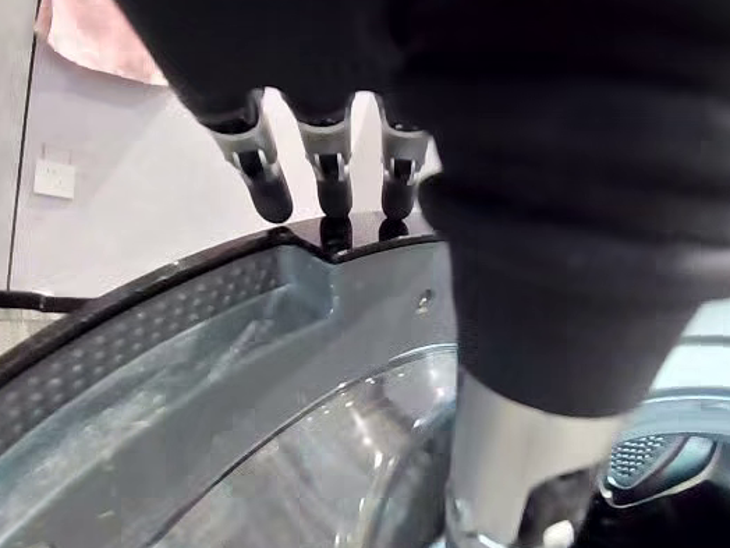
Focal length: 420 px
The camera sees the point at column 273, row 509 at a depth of fifteen centimetres.
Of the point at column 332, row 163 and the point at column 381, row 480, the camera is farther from the point at column 381, row 480.
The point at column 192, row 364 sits twelve centimetres from the camera.
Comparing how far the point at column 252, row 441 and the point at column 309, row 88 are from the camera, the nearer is the point at column 309, row 88.
